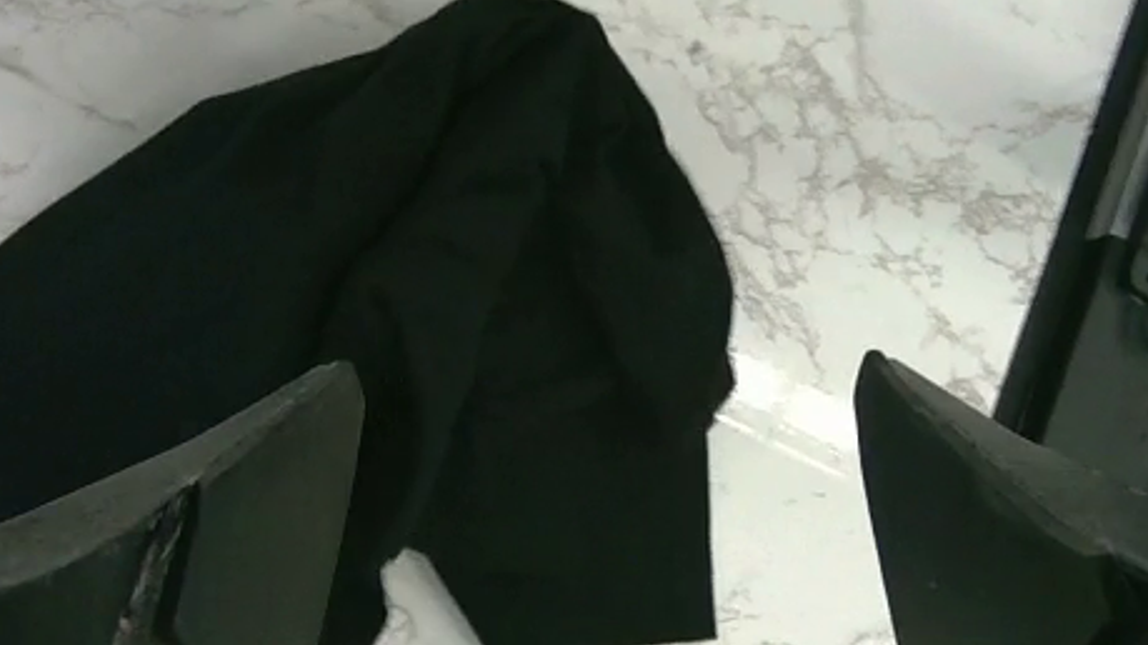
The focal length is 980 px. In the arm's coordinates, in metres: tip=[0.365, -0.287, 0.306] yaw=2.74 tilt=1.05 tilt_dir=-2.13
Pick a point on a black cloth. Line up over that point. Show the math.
Black cloth: at (456, 211)
Going straight down, the gripper lands at: (447, 396)
Gap right in the picture ~ 0.002 m
Gap up in the picture ~ 0.074 m
Picture right, in the arm's axes = (cos(yaw), sin(yaw)) = (cos(2.74), sin(2.74)) = (-0.920, 0.391)
Picture up, in the arm's axes = (-sin(yaw), cos(yaw)) = (-0.391, -0.920)
Move = gap right * picture right + gap up * picture up = 0.002 * (-0.920, 0.391) + 0.074 * (-0.391, -0.920) = (-0.031, -0.067) m
Target = tip + move = (0.365, -0.287) + (-0.031, -0.067) = (0.334, -0.354) m
Distance to move = sqrt((-0.031)**2 + (-0.067)**2) = 0.074 m
Lined up before moving (within 0.02 m)? 0.074 >= 0.02, so no
